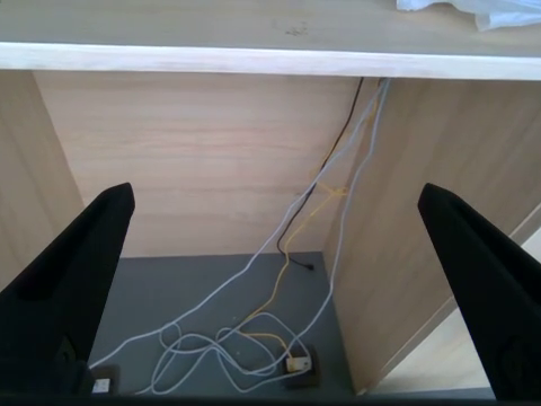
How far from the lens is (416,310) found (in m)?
0.753

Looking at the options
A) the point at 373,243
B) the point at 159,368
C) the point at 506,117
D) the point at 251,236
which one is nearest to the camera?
the point at 506,117

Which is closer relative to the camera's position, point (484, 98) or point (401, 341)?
point (484, 98)

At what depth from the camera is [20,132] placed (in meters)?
0.719

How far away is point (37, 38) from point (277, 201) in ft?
2.965

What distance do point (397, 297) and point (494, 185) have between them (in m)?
0.356

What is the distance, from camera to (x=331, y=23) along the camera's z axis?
0.304 metres

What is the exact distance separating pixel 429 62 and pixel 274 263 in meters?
1.049

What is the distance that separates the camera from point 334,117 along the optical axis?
92.9 centimetres

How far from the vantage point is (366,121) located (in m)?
0.917

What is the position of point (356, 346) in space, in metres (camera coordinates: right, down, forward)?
(0.235, 0.396, 1.042)

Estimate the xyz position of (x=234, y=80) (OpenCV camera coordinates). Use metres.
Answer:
(-0.078, -0.265, 0.833)

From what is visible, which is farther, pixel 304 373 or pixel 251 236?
pixel 251 236

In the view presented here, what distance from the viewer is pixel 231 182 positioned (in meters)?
1.045

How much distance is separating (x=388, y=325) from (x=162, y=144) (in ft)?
2.231

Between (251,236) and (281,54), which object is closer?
(281,54)

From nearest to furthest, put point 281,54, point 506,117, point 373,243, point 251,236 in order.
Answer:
point 281,54, point 506,117, point 373,243, point 251,236

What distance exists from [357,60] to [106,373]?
1.068 m

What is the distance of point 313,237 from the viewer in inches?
49.78

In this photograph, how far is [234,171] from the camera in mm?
1022

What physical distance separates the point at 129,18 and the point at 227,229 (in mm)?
940

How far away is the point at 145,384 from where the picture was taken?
1.006 meters

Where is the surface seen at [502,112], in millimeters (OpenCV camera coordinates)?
(317, -124, 539)
